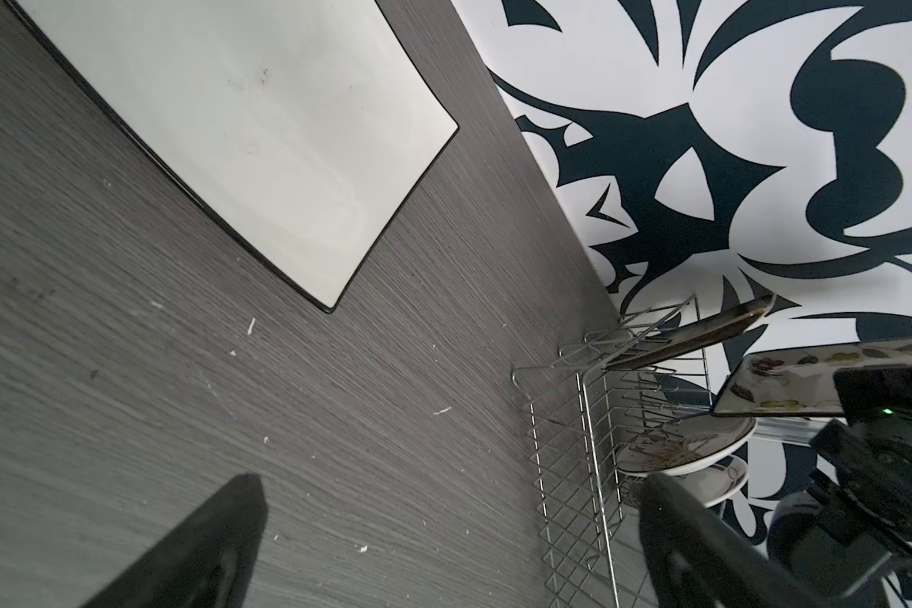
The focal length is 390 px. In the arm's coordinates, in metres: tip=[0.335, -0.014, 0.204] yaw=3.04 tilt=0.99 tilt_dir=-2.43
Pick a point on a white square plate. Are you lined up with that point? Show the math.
White square plate: pixel (230, 46)
Where the gripper would land if lowered vertically: (196, 418)
Gap right in the image ≈ -0.007 m, ignoring height (the point only appears right of the landing spot because of the viewpoint)
Gap up in the image ≈ 0.209 m
Image right, in the arm's axes = (cos(yaw), sin(yaw)) = (cos(3.04), sin(3.04)) = (-0.995, 0.101)
Image up, in the arm's axes = (-sin(yaw), cos(yaw)) = (-0.101, -0.995)
Move = gap right × image right + gap up × image up = -0.007 × (-0.995, 0.101) + 0.209 × (-0.101, -0.995) = (-0.014, -0.209) m
Goal = tip + move = (0.335, -0.014) + (-0.014, -0.209) = (0.321, -0.223) m
Distance to move = √((-0.014)² + (-0.209)²) = 0.209 m
Lined up (within 0.02 m)? 0.209 ≥ 0.02, so no
